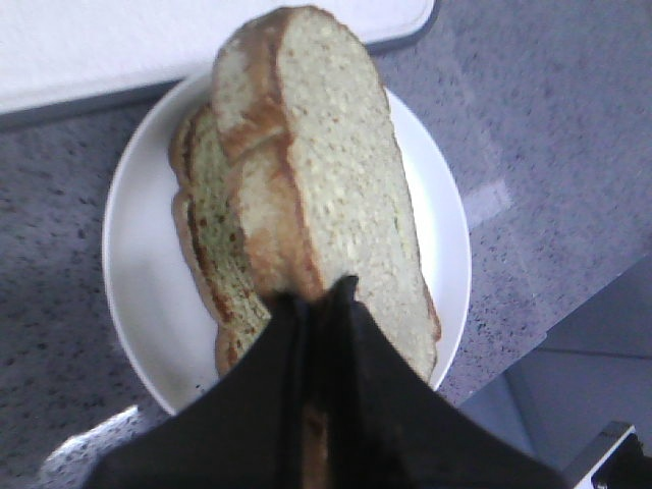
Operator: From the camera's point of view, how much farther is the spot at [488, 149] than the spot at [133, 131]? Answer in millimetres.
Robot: ~107 millimeters
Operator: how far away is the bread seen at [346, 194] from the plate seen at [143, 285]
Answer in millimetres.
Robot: ~108 millimeters
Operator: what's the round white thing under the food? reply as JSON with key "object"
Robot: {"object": "plate"}
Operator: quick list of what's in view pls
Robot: bread slices, white plate, speckled counter, white flat object, dark gripper
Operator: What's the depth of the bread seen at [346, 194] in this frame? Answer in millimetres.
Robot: ~137 millimeters
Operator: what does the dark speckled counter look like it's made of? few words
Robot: stone, maybe granite
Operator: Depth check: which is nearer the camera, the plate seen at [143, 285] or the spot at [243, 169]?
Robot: The spot at [243, 169]
